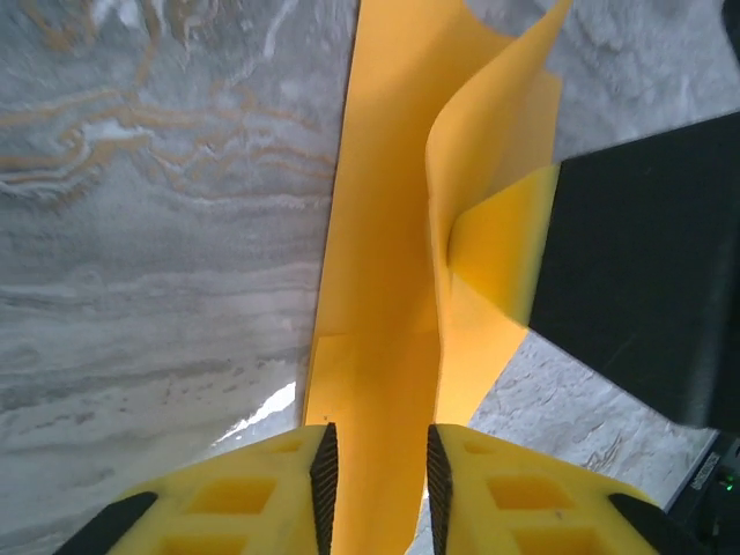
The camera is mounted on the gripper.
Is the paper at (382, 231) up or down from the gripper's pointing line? Move up.
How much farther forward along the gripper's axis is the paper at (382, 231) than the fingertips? 4.8 centimetres ahead.
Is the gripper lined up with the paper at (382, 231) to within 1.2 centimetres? no
